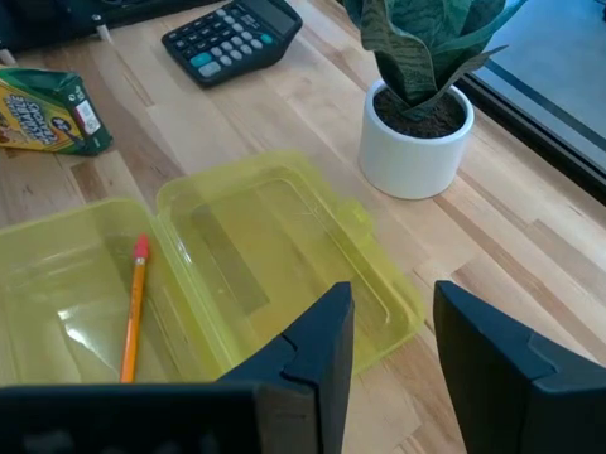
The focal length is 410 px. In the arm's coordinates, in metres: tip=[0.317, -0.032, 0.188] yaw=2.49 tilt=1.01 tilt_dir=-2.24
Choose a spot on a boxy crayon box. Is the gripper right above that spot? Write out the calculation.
Boxy crayon box: pixel (28, 105)
Going straight down, the gripper lands at: (365, 439)
Error right in the image ≈ -0.293 m
Error up in the image ≈ 0.242 m
Image right, in the arm's axes = (cos(yaw), sin(yaw)) = (cos(2.49), sin(2.49)) = (-0.795, 0.606)
Image up, in the arm's axes = (-sin(yaw), cos(yaw)) = (-0.606, -0.795)
Move = error right × image right + error up × image up = -0.293 × (-0.795, 0.606) + 0.242 × (-0.606, -0.795) = (0.086, -0.370) m
Goal = tip + move = (0.317, -0.032) + (0.086, -0.370) = (0.403, -0.402) m
Distance to move = √(0.086² + (-0.370)²) = 0.380 m
Lined up (within 0.02 m)? 0.380 ≥ 0.02, so no
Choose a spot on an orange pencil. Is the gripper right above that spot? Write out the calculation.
Orange pencil: pixel (140, 251)
Going straight down, the gripper lands at: (365, 439)
Error right in the image ≈ -0.181 m
Error up in the image ≈ 0.131 m
Image right, in the arm's axes = (cos(yaw), sin(yaw)) = (cos(2.49), sin(2.49)) = (-0.795, 0.606)
Image up, in the arm's axes = (-sin(yaw), cos(yaw)) = (-0.606, -0.795)
Move = error right × image right + error up × image up = -0.181 × (-0.795, 0.606) + 0.131 × (-0.606, -0.795) = (0.065, -0.214) m
Goal = tip + move = (0.317, -0.032) + (0.065, -0.214) = (0.382, -0.246) m
Distance to move = √(0.065² + (-0.214)²) = 0.224 m
Lined up (within 0.02 m)? 0.224 ≥ 0.02, so no
